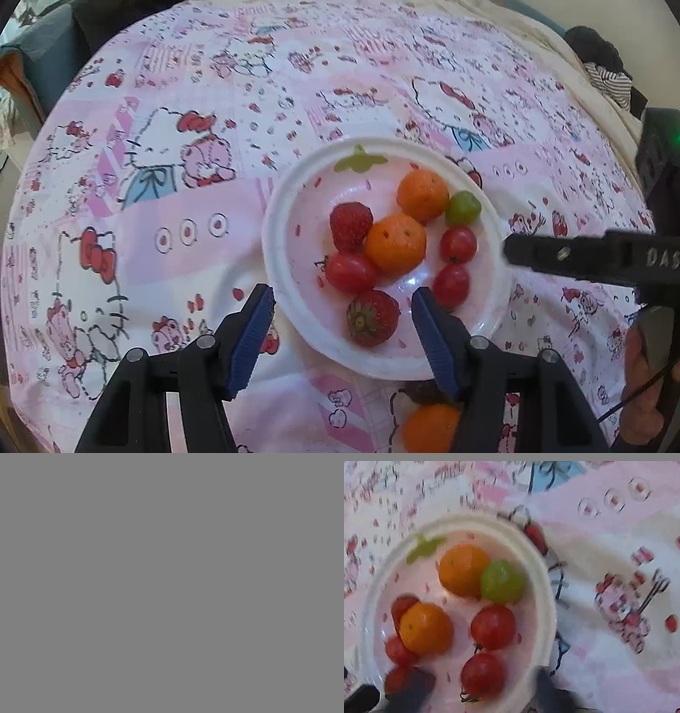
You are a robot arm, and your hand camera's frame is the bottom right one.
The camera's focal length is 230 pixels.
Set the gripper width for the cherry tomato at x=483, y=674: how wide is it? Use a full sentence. The width across the cherry tomato at x=483, y=674 works out to 1.3 in.
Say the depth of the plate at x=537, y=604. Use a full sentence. The plate at x=537, y=604 has a depth from the camera of 5.8 in.
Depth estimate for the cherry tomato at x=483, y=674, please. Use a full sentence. The scene depth at the cherry tomato at x=483, y=674 is 5.9 in.
